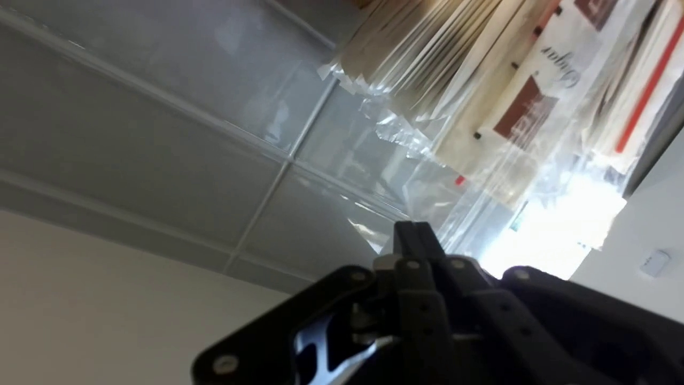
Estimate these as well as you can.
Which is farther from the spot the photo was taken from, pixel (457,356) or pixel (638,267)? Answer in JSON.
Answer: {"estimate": "pixel (638,267)"}
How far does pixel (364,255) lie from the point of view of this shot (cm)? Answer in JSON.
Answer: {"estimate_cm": 43.4}
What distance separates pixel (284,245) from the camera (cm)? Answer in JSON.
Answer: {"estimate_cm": 39.1}
